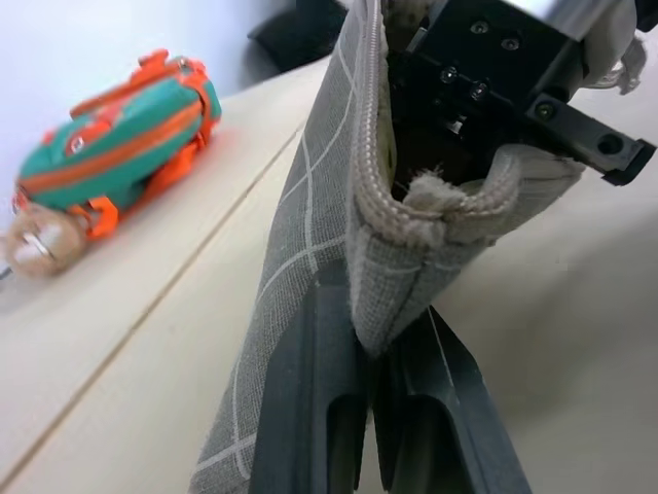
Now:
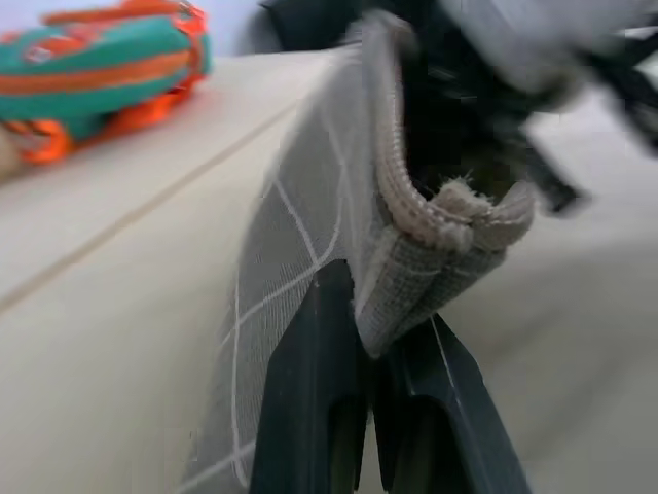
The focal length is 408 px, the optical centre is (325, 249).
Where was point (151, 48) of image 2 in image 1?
[166, 110]
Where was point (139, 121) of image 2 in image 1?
[170, 177]
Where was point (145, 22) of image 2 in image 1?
[154, 88]
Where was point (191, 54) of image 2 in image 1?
[201, 103]
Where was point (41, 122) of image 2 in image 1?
[92, 202]
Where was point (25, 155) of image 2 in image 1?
[88, 233]
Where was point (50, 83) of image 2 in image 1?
[92, 166]
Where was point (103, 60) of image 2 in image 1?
[129, 133]
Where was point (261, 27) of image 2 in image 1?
[255, 56]
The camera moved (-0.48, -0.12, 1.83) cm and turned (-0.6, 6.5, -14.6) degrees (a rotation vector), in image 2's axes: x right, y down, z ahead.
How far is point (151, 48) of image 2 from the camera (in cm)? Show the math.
In image 1: (166, 110)
Lens distortion: small
With the camera's turn undone = (166, 110) rotated by (0.6, -6.5, 14.6) degrees = (154, 55)
Disparity in y = 55 - 48 = 7 px, too small to triangulate
Depth ≈ 40.5 cm
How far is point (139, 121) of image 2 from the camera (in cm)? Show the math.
In image 1: (170, 177)
Lens distortion: small
With the camera's turn undone = (170, 177) rotated by (0.6, -6.5, 14.6) degrees = (140, 124)
Disparity in y = 124 - 121 = 3 px, too small to triangulate
Depth ≈ 45.1 cm
